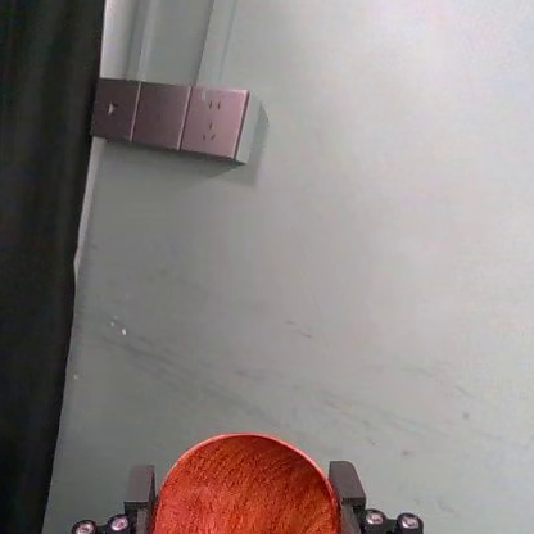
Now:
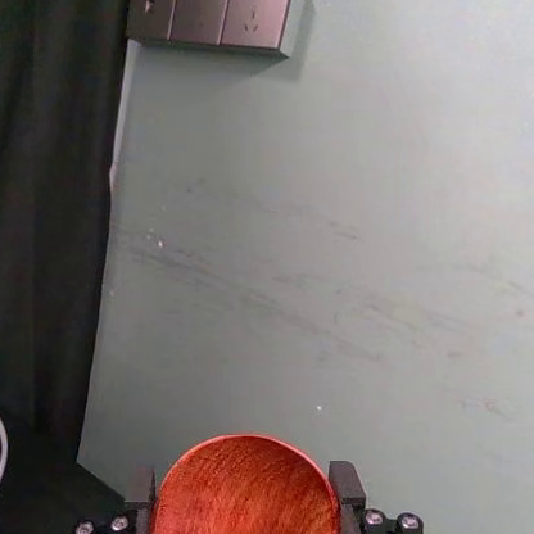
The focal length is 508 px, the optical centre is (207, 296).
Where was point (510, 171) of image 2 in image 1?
[451, 282]
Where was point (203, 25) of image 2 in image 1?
[163, 131]
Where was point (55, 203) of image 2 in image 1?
[19, 291]
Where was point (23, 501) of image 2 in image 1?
out of view
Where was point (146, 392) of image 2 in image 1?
[110, 477]
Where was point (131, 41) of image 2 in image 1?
[96, 138]
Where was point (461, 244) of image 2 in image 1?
[409, 348]
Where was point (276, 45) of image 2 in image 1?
[232, 155]
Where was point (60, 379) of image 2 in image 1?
[23, 464]
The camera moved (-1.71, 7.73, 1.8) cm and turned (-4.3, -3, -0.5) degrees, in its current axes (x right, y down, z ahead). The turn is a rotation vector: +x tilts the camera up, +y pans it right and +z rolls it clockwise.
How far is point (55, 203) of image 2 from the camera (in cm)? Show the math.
Same point in image 1: (19, 291)
Lens distortion: small
With the camera's turn undone = (19, 291) rotated by (4.3, 3, 0.5) degrees = (48, 252)
Disparity in y = 252 - 203 = 49 px
Pixels from centre = 252 - 296 = -44 px
Depth = (focal length * move down - pixels from centre * move ahead) / disparity = (508 * 7.73 - (-44) * 1.8) / 49 = (3926.84 - (-79.2)) / 49 = 4006.04 / 49 = 81.8 cm
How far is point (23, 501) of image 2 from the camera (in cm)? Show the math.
Same point in image 1: out of view, so can't triangulate
Depth ~ 47.0 cm
